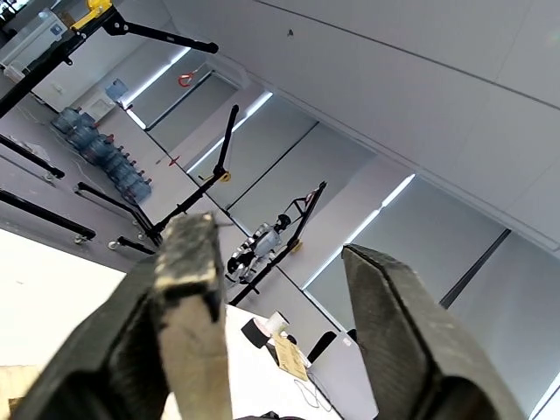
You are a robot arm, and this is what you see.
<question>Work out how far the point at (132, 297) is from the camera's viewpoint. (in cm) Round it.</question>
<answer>6 cm</answer>
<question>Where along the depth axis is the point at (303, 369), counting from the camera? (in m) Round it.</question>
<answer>0.98 m</answer>
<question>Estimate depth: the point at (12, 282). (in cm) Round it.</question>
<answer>31 cm</answer>
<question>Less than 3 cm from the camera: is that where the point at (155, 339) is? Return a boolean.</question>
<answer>false</answer>
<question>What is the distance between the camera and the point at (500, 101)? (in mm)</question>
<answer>1525 mm</answer>
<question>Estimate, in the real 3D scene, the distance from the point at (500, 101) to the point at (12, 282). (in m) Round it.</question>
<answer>2.15 m</answer>
